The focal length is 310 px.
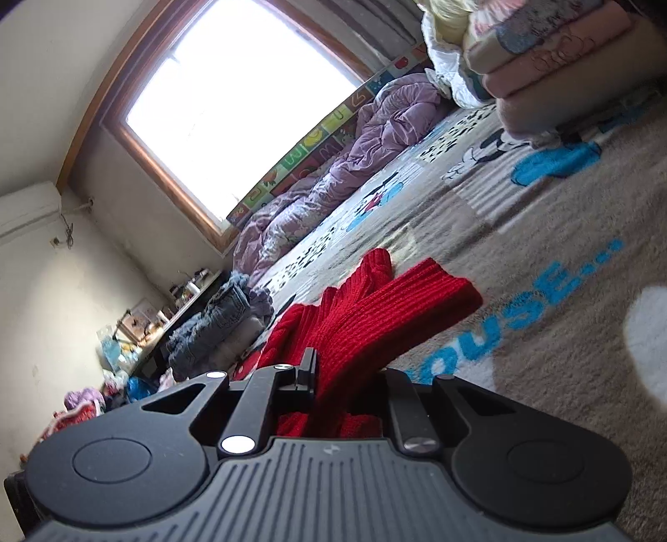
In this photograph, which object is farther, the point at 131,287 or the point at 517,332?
the point at 131,287

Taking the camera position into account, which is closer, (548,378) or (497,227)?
(548,378)

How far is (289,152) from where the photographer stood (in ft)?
5.90

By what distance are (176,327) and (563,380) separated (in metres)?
1.96

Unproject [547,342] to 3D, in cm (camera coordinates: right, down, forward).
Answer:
(11.2, 3.1, 13.0)

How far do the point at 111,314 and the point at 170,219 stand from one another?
87.4 cm

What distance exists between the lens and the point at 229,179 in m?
2.02

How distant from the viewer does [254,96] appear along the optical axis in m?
1.75

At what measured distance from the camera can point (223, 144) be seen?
75.31 inches

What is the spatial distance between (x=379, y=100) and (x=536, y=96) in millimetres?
1429

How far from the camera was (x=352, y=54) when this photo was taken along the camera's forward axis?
150.5 cm

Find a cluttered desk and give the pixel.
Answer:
(166, 316)

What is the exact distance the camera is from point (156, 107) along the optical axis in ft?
5.99

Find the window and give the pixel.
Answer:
(234, 96)

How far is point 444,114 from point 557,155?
3.852 feet

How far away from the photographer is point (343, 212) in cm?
118.4

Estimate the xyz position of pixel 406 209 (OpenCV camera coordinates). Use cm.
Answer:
(13.2, -12.7, 51.8)

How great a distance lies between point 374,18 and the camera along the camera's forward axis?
1.32 metres

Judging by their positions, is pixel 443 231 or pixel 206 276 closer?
pixel 443 231
